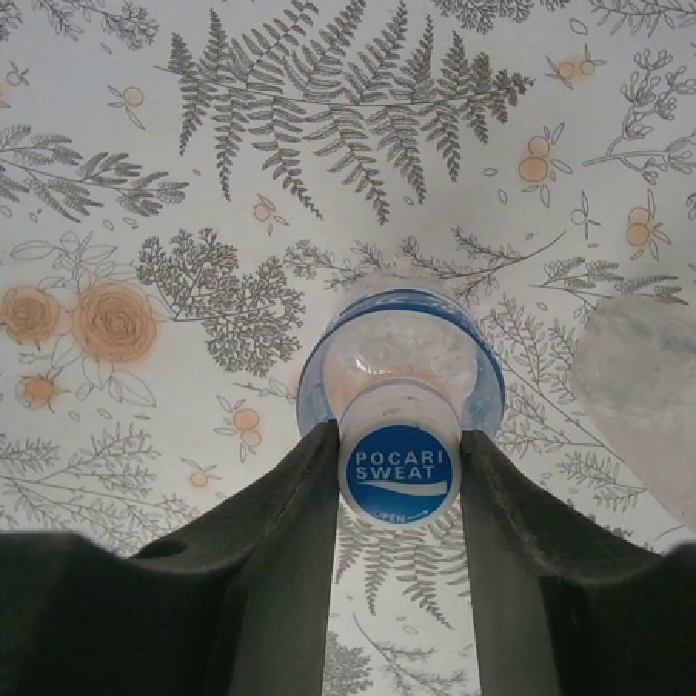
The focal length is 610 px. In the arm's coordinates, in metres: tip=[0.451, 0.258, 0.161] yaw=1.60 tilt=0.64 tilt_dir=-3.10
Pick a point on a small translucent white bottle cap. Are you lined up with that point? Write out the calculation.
Small translucent white bottle cap: pixel (399, 471)
Spot straight below the gripper: (400, 438)
Offset right in the picture: about 0.000 m
Offset up in the picture: about -0.003 m
Picture right, in the arm's axes = (cos(yaw), sin(yaw)) = (cos(1.60), sin(1.60)) = (-0.029, 1.000)
Picture up, in the arm's axes = (-sin(yaw), cos(yaw)) = (-1.000, -0.029)
Move = offset right * picture right + offset up * picture up = 0.000 * (-0.029, 1.000) + (-0.003) * (-1.000, -0.029) = (0.003, 0.000) m
Target = tip + move = (0.451, 0.258) + (0.003, 0.000) = (0.454, 0.258) m
Distance to move = sqrt(0.003^2 + 0.000^2) = 0.003 m
Lined up (within 0.02 m)? 0.003 < 0.02, so yes
